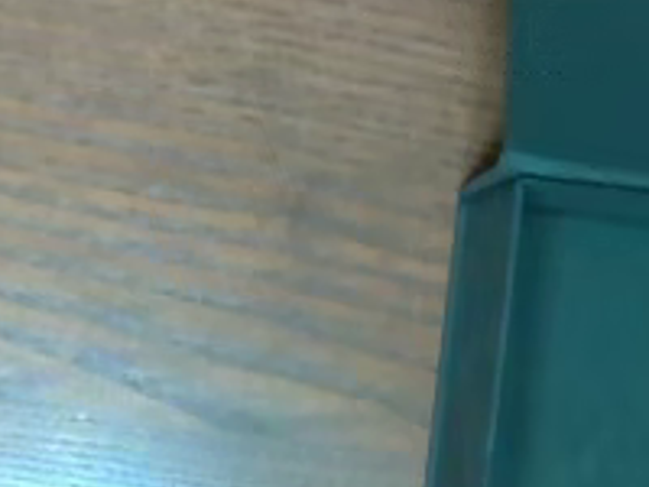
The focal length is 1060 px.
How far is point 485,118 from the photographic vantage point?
339 millimetres

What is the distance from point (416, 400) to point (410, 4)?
127 mm

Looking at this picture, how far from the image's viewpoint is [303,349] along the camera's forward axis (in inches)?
13.35

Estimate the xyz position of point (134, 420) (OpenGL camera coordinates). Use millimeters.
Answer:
(-61, -57, -339)

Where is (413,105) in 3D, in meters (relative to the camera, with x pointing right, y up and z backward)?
(0.029, 0.044, -0.340)

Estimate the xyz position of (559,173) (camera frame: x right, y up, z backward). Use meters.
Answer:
(0.057, 0.017, -0.255)

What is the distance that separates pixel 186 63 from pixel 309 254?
73 mm

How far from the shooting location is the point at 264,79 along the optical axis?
13.38 inches

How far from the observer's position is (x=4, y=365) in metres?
0.340

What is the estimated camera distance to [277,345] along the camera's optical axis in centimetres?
33.9

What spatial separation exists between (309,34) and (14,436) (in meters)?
0.160

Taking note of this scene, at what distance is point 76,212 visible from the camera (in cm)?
34.0

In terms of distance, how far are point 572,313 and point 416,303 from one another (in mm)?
50

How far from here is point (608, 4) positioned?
0.914 feet

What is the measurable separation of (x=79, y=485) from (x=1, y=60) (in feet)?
0.453

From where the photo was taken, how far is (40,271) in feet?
1.115

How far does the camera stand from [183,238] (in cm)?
34.0

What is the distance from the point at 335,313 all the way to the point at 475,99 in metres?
0.082
